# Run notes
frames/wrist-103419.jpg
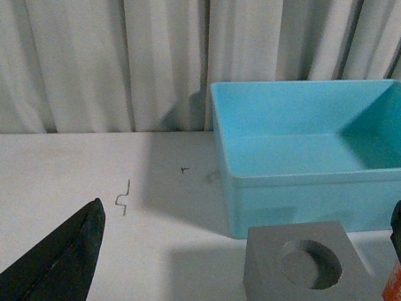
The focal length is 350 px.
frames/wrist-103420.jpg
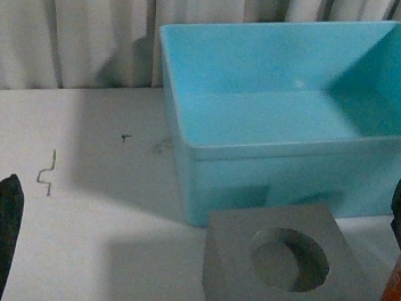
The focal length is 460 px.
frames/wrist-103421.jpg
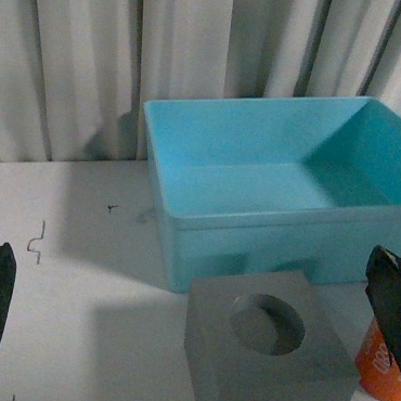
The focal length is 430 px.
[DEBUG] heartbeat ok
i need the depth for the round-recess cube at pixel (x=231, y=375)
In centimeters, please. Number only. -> 26.3
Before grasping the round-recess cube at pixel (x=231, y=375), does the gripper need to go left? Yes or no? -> no
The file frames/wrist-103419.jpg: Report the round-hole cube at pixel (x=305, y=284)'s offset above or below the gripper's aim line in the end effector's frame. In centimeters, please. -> 18.7 down
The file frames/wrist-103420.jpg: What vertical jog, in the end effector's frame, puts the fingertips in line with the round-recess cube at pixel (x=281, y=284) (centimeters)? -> 18.7 down
